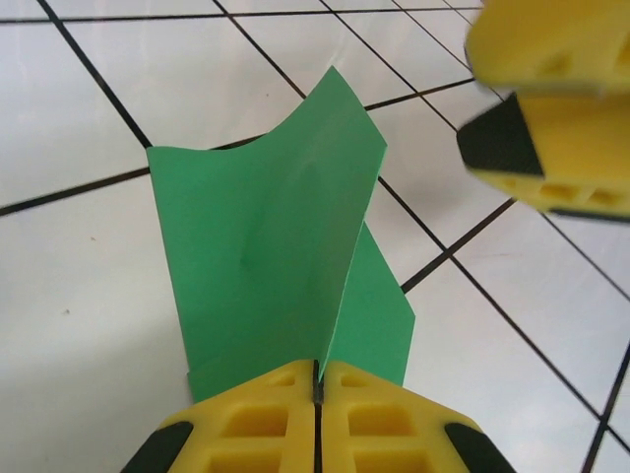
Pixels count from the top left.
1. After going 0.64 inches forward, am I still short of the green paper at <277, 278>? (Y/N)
Y.
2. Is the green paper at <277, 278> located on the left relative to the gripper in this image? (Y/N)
Y.
